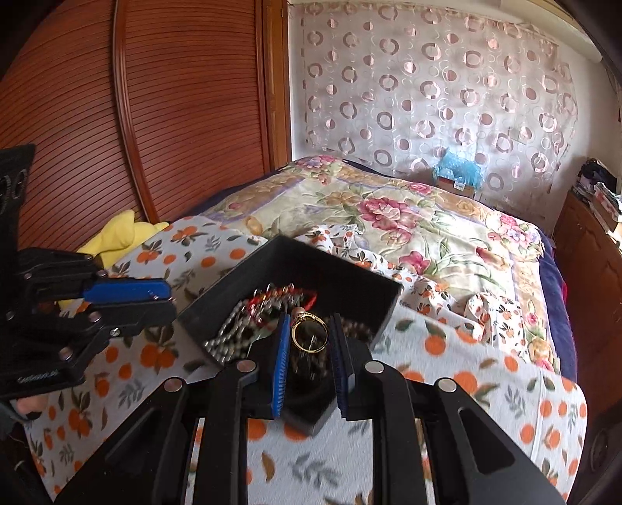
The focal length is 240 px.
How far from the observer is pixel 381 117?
155.7 cm

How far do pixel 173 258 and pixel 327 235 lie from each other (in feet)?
1.655

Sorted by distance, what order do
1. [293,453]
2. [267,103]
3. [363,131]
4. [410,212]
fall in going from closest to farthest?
1. [293,453]
2. [410,212]
3. [267,103]
4. [363,131]

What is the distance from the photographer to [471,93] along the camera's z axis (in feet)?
3.492

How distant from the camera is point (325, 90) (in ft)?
5.347

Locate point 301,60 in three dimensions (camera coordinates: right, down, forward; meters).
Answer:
(-0.067, -1.742, 1.518)

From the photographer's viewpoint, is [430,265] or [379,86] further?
[379,86]

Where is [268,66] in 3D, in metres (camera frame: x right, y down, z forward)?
(-0.207, -0.980, 0.891)

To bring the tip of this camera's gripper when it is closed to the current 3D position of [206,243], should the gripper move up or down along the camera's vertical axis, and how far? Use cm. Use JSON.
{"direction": "up", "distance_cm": 6.3}

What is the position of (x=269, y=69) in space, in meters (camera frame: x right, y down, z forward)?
(-0.202, -0.970, 0.907)

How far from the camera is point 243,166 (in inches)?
43.06

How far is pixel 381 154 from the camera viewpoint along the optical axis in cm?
175.4

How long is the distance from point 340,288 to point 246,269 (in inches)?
3.32

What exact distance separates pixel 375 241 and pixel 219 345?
67.1 cm

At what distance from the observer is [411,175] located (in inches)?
67.75

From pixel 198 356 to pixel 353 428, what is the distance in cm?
14.7

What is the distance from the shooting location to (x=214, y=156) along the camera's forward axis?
0.917 metres

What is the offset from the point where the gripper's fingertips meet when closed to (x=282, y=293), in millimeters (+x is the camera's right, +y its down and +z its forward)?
(-26, -8, 87)

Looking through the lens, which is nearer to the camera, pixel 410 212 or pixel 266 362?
pixel 266 362

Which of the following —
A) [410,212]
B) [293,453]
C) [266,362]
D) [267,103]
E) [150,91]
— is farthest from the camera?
[267,103]

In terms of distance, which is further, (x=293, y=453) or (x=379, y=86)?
(x=379, y=86)

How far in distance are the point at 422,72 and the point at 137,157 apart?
1802 mm

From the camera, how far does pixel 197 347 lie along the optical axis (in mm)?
198

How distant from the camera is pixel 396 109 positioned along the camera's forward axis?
57.17 inches

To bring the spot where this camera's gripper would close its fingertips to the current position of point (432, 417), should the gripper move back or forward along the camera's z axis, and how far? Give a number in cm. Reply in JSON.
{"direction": "back", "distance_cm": 7.3}

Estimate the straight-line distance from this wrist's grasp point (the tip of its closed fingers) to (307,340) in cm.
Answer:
4.8

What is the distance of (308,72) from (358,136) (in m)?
0.743
